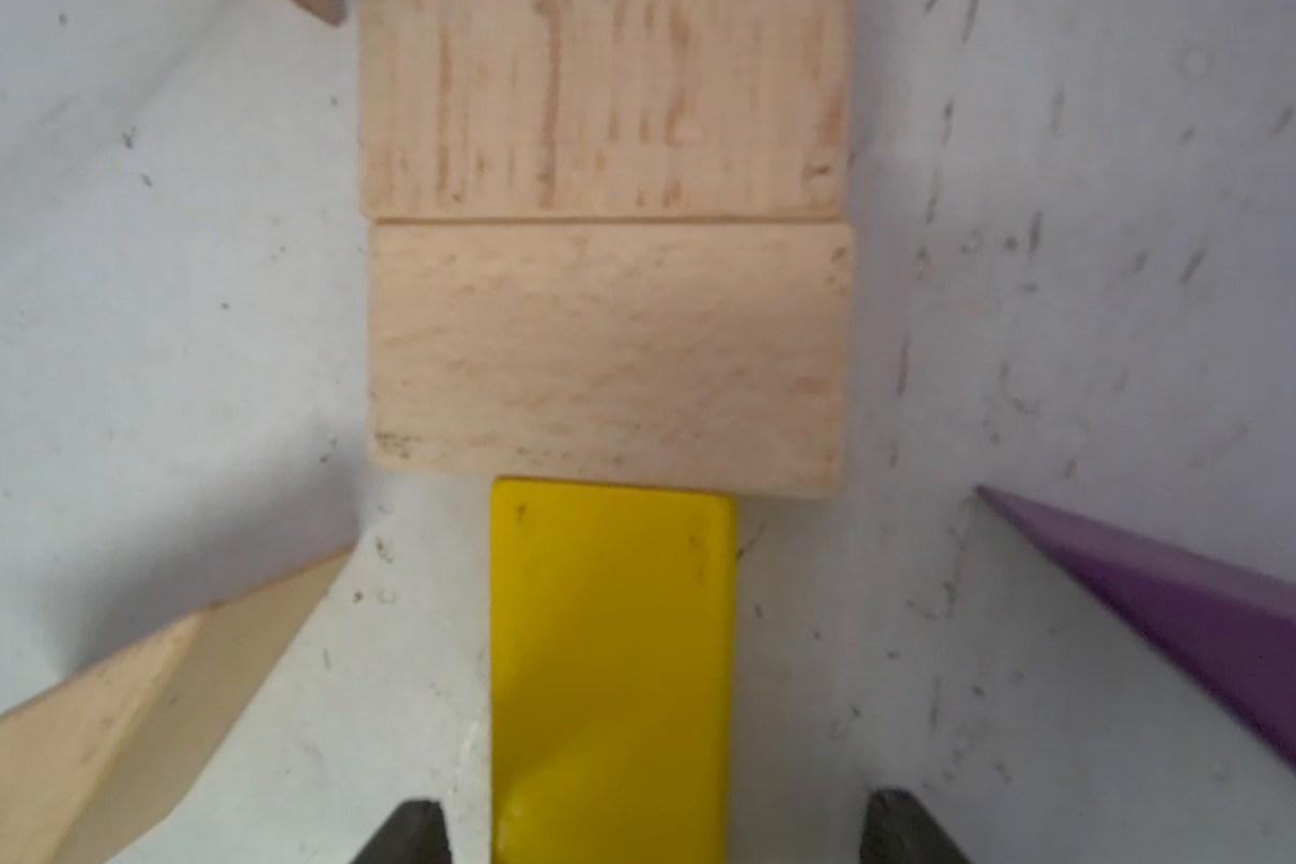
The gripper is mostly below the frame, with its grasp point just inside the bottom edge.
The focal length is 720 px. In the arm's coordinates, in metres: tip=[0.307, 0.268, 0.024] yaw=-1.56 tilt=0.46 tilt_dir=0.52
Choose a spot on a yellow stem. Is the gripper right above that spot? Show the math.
Yellow stem: pixel (609, 644)
Where the gripper would land: (652, 841)
Offset right in the image ≈ -0.006 m
Offset up in the image ≈ 0.025 m
Image right, in the arm's axes = (cos(yaw), sin(yaw)) = (cos(-1.56), sin(-1.56)) = (0.011, -1.000)
Image up, in the arm's axes = (-sin(yaw), cos(yaw)) = (1.000, 0.011)
Move = offset right · image right + offset up · image up = -0.006 · (0.011, -1.000) + 0.025 · (1.000, 0.011) = (0.025, 0.006) m
New position = tip + move = (0.307, 0.268) + (0.025, 0.006) = (0.332, 0.274) m
Length of the move = √(0.025² + 0.006²) = 0.026 m
Lined up (within 0.02 m)? 0.026 ≥ 0.02, so no
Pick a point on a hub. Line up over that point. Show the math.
Hub: pixel (609, 242)
Where the gripper would land: (652, 841)
Offset right in the image ≈ -0.004 m
Offset up in the image ≈ 0.073 m
Image right, in the arm's axes = (cos(yaw), sin(yaw)) = (cos(-1.56), sin(-1.56)) = (0.011, -1.000)
Image up, in the arm's axes = (-sin(yaw), cos(yaw)) = (1.000, 0.011)
Move = offset right · image right + offset up · image up = -0.004 · (0.011, -1.000) + 0.073 · (1.000, 0.011) = (0.073, 0.005) m
New position = tip + move = (0.307, 0.268) + (0.073, 0.005) = (0.380, 0.273) m
Length of the move = √(0.073² + 0.005²) = 0.073 m
Lined up before moving (within 0.02 m)? 0.073 ≥ 0.02, so no
